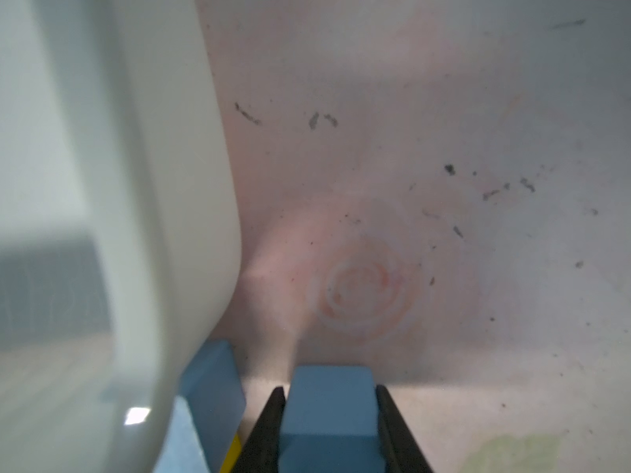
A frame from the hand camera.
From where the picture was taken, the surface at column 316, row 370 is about 4 inches away.
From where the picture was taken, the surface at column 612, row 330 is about 4 inches away.
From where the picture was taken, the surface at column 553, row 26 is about 3 inches away.
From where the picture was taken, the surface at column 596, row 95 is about 3 inches away.
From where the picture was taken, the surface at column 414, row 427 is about 4 inches away.
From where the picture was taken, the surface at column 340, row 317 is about 4 inches away.
